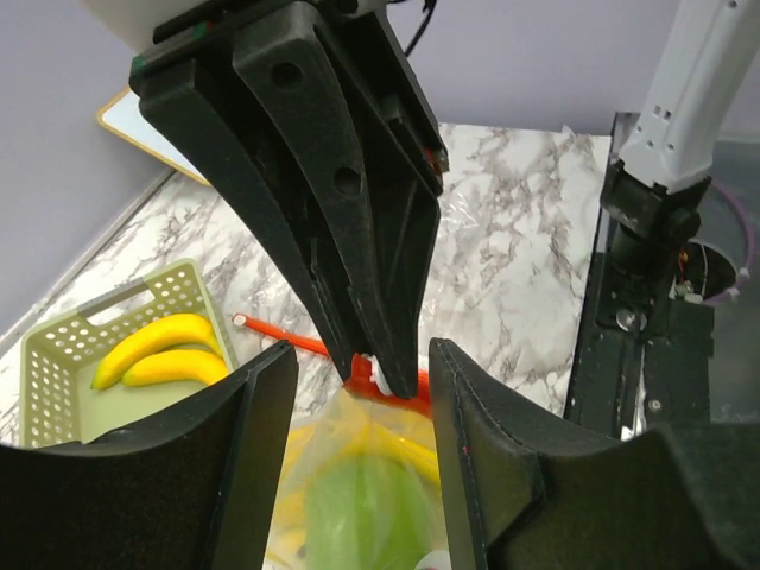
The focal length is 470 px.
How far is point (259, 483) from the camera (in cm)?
10.3
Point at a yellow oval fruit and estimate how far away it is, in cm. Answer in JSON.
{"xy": [204, 367], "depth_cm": 51.2}
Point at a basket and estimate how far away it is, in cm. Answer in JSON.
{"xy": [64, 349], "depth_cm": 55.1}
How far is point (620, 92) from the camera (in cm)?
69.0
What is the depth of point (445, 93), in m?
0.790
